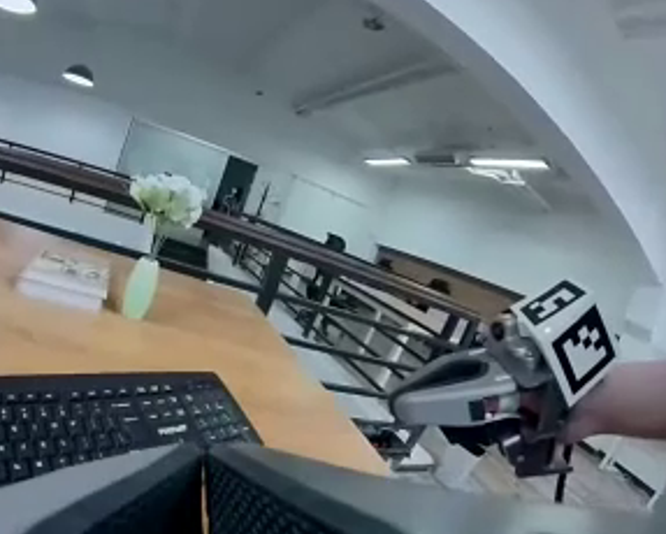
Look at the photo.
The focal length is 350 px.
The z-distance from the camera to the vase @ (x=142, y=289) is 2.0 feet.
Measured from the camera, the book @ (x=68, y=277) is 1.8 feet away.
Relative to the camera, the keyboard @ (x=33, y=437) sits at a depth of 0.7 feet.
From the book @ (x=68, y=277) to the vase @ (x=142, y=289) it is 0.5 feet.
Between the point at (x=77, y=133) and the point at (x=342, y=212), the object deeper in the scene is the point at (x=342, y=212).
